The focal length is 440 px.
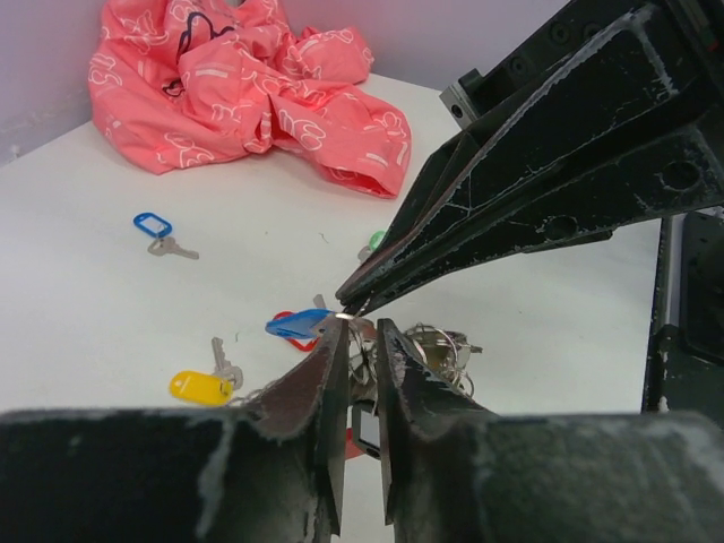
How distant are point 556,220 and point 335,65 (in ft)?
1.91

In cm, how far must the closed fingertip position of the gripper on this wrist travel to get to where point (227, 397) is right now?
21.5

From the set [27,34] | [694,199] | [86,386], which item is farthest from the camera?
[27,34]

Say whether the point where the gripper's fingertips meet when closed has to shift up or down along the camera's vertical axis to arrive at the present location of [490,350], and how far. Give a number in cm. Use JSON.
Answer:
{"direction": "down", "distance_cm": 4.6}

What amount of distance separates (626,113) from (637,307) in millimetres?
352

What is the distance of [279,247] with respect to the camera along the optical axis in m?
0.43

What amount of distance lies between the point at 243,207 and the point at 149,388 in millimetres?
215

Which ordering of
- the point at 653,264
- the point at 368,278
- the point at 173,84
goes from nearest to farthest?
the point at 368,278 → the point at 653,264 → the point at 173,84

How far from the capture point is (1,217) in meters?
0.45

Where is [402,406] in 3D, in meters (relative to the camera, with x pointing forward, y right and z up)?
(0.078, 0.006, -0.024)

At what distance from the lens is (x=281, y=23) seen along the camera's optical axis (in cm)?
75.7

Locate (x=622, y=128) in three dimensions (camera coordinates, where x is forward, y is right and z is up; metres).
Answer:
(0.115, 0.067, 0.037)

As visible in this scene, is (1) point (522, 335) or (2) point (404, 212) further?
(1) point (522, 335)

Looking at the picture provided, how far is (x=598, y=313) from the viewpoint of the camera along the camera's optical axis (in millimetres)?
393

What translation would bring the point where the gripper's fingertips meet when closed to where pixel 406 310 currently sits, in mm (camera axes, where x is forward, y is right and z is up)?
(239, 35, -16)

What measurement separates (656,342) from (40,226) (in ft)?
1.94

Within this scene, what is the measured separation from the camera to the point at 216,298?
390 mm

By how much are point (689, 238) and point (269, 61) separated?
0.54 m

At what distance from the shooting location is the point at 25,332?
14.12 inches

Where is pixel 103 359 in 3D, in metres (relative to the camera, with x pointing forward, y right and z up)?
(0.344, -0.209, -0.070)

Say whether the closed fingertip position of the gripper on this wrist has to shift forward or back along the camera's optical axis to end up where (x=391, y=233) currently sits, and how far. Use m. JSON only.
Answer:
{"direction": "forward", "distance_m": 0.025}

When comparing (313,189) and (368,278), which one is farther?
(313,189)

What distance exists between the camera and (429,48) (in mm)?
687

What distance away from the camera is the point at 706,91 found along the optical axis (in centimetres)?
10.3

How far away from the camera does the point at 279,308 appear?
38.4 cm

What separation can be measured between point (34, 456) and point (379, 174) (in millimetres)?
453
